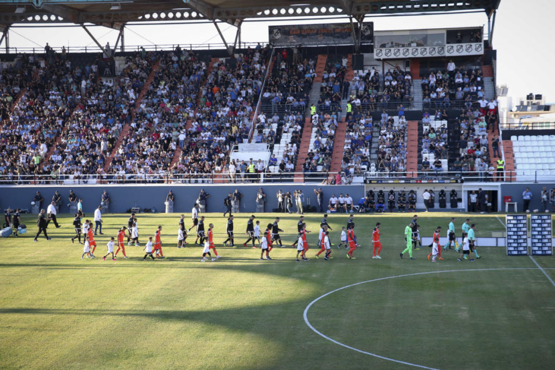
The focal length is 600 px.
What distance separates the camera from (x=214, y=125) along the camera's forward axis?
49.8 metres

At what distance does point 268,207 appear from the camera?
42000mm

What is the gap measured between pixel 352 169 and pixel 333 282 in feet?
68.9

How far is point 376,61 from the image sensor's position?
54.3m

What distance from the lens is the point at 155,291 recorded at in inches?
857

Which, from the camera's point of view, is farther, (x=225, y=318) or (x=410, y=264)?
(x=410, y=264)

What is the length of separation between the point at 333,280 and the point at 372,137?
25330 mm

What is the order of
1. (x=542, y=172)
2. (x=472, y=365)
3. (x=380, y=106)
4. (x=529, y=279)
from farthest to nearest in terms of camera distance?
(x=380, y=106) → (x=542, y=172) → (x=529, y=279) → (x=472, y=365)

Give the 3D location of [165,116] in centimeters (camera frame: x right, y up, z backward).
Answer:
(-966, 591, -5184)

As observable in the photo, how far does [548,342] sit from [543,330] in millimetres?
984

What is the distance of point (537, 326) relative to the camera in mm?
16906

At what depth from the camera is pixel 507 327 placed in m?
17.0

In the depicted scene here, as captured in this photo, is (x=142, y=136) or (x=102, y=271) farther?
(x=142, y=136)

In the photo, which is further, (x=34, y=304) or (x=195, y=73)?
(x=195, y=73)

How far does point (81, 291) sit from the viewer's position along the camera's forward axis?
71.9 ft

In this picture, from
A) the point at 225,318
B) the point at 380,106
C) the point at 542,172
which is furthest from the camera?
the point at 380,106

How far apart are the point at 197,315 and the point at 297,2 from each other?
123 ft

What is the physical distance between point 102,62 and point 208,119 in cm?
1542

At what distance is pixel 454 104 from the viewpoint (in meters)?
48.2

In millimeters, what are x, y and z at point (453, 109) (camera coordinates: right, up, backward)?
(13905, 5981, -47594)

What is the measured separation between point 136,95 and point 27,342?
4117 centimetres

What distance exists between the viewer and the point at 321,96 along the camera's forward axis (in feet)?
168

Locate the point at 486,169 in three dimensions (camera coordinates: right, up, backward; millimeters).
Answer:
(14468, 1088, -41812)
